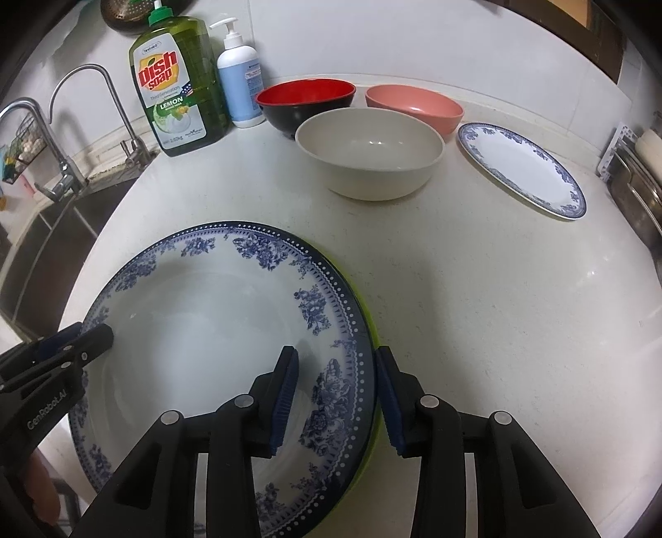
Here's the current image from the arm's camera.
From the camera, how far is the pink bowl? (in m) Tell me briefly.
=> Along the camera's viewing axis, the pink bowl is 0.283m out.
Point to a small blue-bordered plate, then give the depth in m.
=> (521, 164), 0.262m
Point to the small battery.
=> I don't see any small battery in this image.
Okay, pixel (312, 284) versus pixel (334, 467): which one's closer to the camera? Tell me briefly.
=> Comparing how far pixel (312, 284) and pixel (334, 467) are from the camera, the nearer is pixel (334, 467).
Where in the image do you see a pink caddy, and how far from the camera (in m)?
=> I can't spot any pink caddy.
